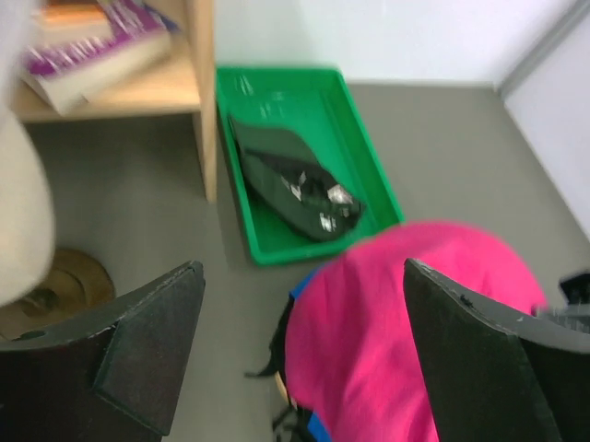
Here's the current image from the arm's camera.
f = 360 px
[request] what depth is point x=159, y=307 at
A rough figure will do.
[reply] It's about 104 mm away.
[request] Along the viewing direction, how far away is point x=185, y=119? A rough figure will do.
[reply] Estimated at 633 mm.
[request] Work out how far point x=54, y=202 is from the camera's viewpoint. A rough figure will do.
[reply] 508 mm or so.
